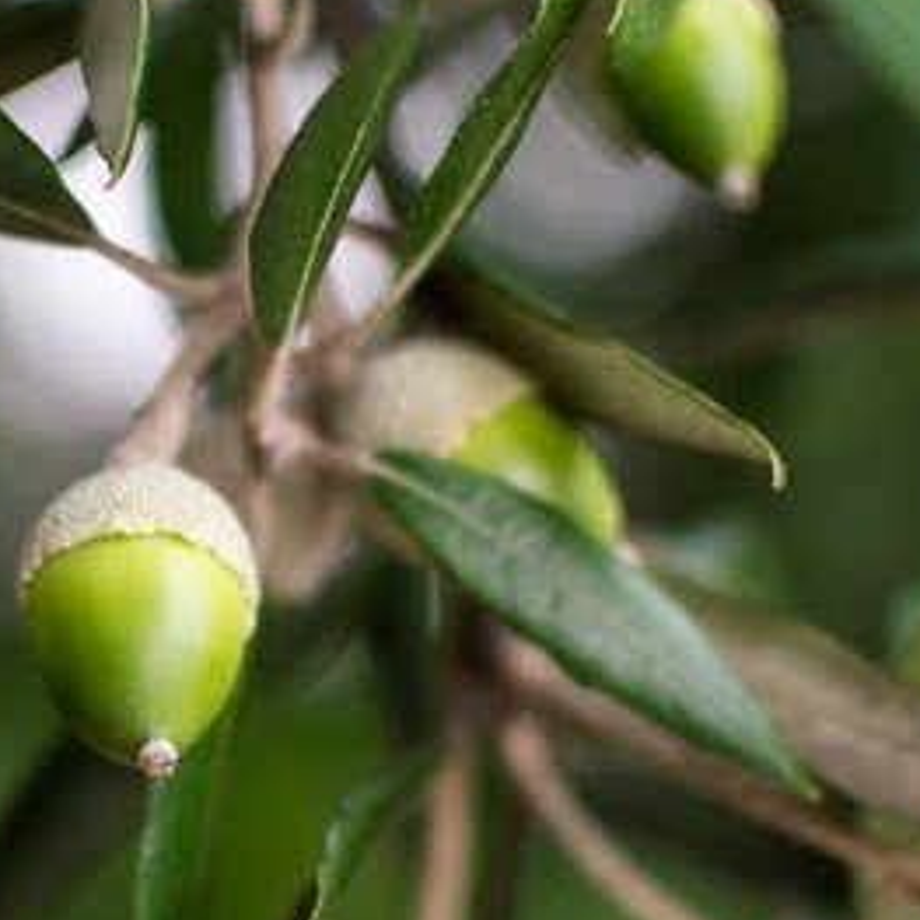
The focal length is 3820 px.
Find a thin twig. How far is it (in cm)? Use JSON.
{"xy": [739, 785], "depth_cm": 32.0}
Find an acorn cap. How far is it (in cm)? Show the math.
Location: (141, 515)
Opposite edges: (43, 512), (243, 529)
Apparent span = sqrt((243 - 43)^2 + (529 - 512)^2) = 201 px
Actual span ≈ 1.4 cm
Depth = focal length * actual span / apparent span = 3820 * 1.4 / 201 = 26.6 cm
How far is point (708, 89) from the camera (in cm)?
31.2
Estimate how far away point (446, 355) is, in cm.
29.4
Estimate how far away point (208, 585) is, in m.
0.267
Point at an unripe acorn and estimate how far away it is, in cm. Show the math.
Location: (138, 610)
Opposite edges: (134, 466), (148, 774)
Apparent span = sqrt((148 - 134)^2 + (774 - 466)^2) = 308 px
Actual span ≈ 2.1 cm
Depth = focal length * actual span / apparent span = 3820 * 2.1 / 308 = 26.0 cm
